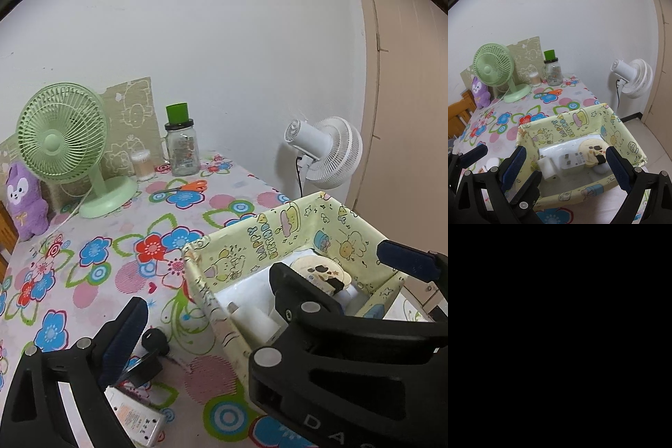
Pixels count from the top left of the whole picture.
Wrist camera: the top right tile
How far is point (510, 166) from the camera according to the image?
2.88 inches

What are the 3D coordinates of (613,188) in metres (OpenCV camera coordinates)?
(0.110, 0.158, 0.155)

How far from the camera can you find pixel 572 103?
1.322 feet

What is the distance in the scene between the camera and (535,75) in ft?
1.811

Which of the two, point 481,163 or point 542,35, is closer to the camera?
point 481,163

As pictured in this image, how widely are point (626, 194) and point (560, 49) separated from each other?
699 mm

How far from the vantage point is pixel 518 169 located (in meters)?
0.084

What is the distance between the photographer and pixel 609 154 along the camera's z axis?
0.311ft

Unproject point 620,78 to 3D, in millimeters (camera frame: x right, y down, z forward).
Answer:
(381, -219, 575)

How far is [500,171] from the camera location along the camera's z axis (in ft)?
0.217

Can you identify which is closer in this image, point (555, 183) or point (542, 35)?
point (555, 183)

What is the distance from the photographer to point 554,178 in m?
0.181

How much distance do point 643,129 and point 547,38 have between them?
1365mm

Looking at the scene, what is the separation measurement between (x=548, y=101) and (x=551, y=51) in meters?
0.240

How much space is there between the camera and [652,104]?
2.747 ft

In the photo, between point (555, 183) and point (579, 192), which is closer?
point (579, 192)

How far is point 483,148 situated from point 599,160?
211mm
